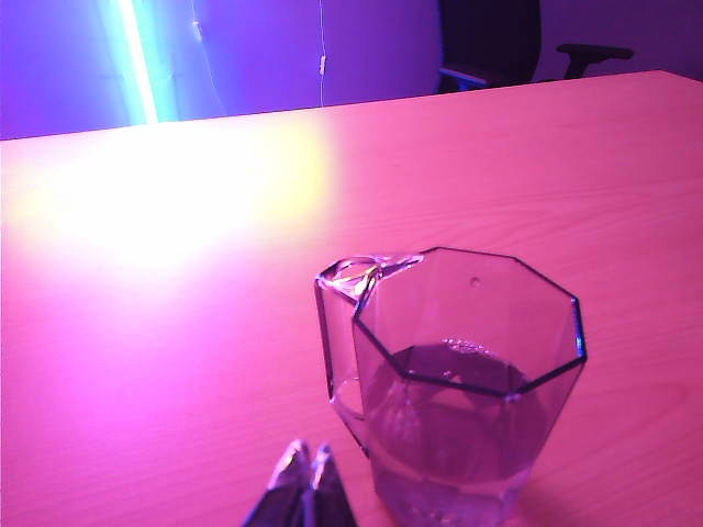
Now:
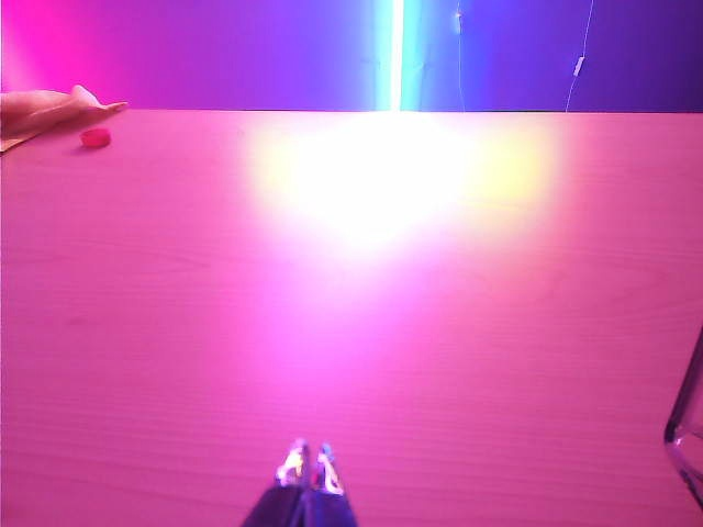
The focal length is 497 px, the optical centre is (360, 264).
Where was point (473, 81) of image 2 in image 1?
[229, 87]
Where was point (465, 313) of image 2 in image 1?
[175, 322]
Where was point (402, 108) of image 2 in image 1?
[160, 119]
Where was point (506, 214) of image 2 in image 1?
[225, 216]
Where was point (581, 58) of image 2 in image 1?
[323, 57]
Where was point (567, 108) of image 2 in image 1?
[321, 103]
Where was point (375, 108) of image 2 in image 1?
[130, 123]
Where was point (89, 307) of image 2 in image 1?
out of view
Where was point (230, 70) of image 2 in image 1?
out of view
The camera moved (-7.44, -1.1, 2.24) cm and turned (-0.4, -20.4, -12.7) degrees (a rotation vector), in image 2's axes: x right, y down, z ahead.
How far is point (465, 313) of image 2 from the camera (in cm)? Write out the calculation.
Same point in image 1: (175, 322)
Lens distortion: small
With the camera's turn undone = (175, 322) rotated by (0.4, 20.4, 12.7) degrees = (351, 294)
Parallax in x = 351 - 465 = -114 px
Pixels from centre = 351 - 360 = -9 px
Depth = (focal length * move right - pixels from centre * move ahead) / parallax = (497 * (-7.44) - (-9) * 2.24) / (-114) = (-3697.68 - (-20.16)) / (-114) = -3677.52 / (-114) = 32.3 cm
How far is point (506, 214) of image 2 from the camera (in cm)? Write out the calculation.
Same point in image 1: (225, 216)
Lens distortion: small
With the camera's turn undone = (225, 216) rotated by (0.4, 20.4, 12.7) degrees = (418, 205)
Parallax in x = 418 - 506 = -88 px
Pixels from centre = 418 - 360 = 58 px
Depth = (focal length * move right - pixels from centre * move ahead) / parallax = (497 * (-7.44) - 58 * 2.24) / (-88) = (-3697.68 - 129.92) / (-88) = -3827.6 / (-88) = 43.5 cm
